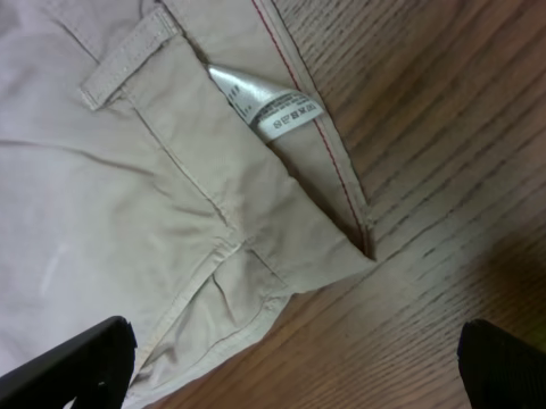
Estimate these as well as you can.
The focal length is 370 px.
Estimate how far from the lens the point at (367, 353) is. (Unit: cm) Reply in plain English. The camera is 20.4 cm from the point at (367, 353).
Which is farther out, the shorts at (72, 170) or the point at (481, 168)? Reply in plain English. I'd go with the shorts at (72, 170).
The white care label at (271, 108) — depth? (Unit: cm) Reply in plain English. About 15.0 cm.
